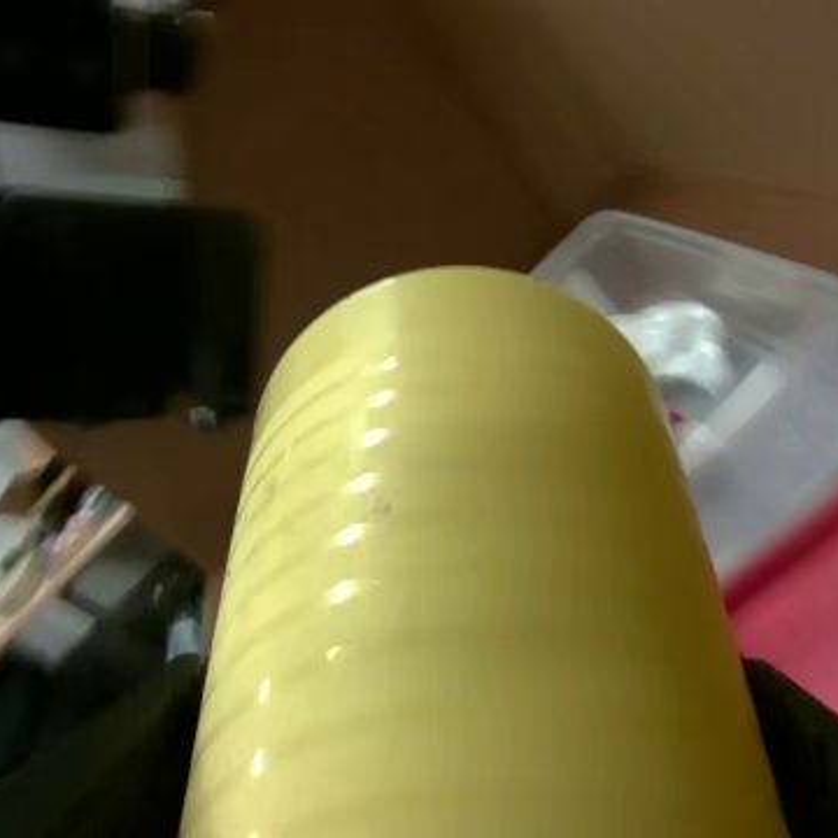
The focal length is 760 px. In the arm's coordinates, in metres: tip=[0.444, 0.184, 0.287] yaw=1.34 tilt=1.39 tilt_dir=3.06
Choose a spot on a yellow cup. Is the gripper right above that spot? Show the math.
Yellow cup: pixel (480, 685)
Where the gripper would land: (468, 694)
Error right in the image: about 0.018 m
Error up in the image: about -0.015 m
Image right, in the arm's axes = (cos(yaw), sin(yaw)) = (cos(1.34), sin(1.34)) = (0.229, 0.973)
Image up, in the arm's axes = (-sin(yaw), cos(yaw)) = (-0.973, 0.229)
Move = error right * image right + error up * image up = 0.018 * (0.229, 0.973) + (-0.015) * (-0.973, 0.229) = (0.019, 0.014) m
Target = tip + move = (0.444, 0.184) + (0.019, 0.014) = (0.463, 0.198) m
Distance to move = sqrt(0.019^2 + 0.014^2) = 0.024 m
Lined up (within 0.02 m)? 0.024 >= 0.02, so no
